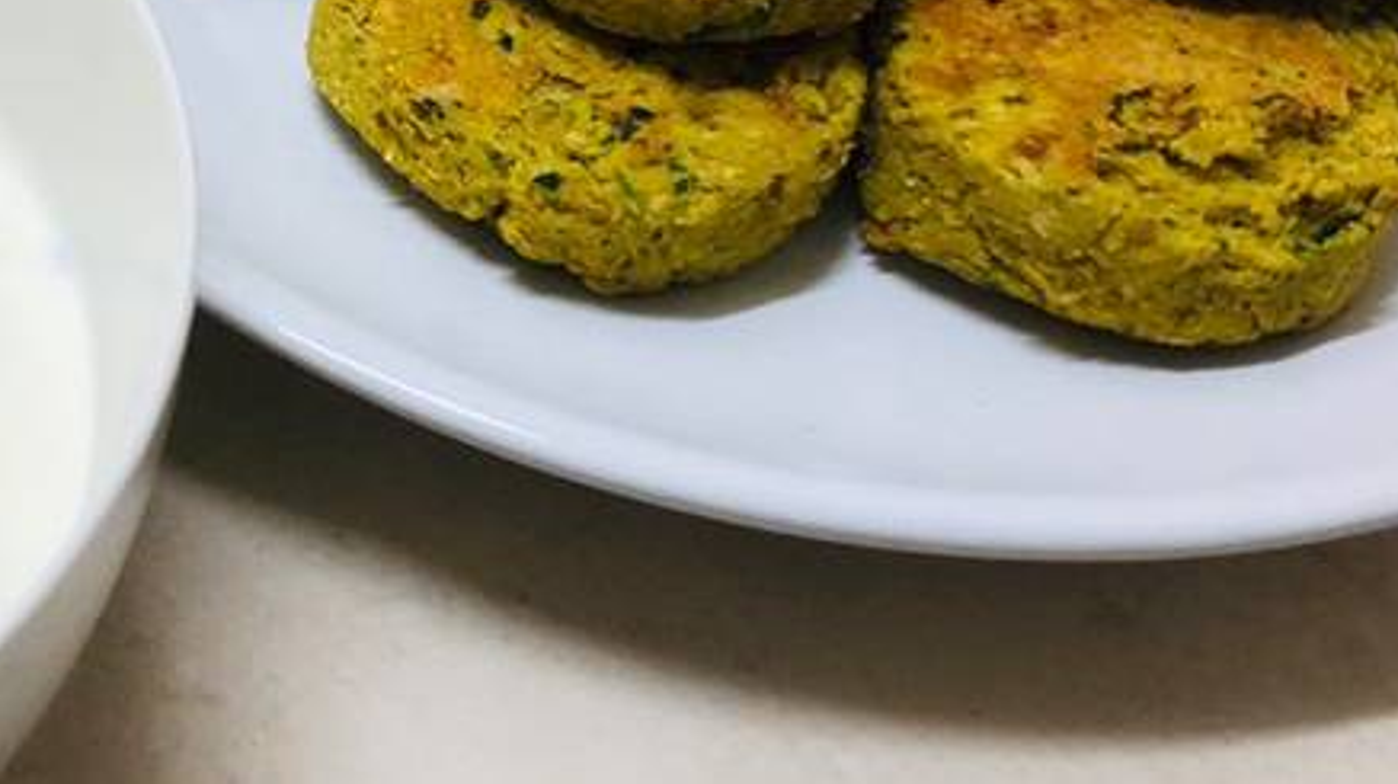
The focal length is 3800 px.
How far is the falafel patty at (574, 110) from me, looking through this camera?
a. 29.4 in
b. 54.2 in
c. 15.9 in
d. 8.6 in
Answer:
c. 15.9 in
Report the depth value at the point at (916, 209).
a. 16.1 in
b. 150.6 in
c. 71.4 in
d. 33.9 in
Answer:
a. 16.1 in
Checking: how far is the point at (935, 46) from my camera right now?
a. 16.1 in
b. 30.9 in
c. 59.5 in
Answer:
a. 16.1 in
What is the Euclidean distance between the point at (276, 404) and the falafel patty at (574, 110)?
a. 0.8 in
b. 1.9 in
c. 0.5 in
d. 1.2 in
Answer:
b. 1.9 in
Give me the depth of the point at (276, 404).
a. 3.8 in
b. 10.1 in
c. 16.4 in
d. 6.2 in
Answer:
c. 16.4 in
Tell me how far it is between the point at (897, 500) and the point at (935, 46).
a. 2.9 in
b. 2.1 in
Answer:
b. 2.1 in
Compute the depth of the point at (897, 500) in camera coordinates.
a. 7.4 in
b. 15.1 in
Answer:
b. 15.1 in
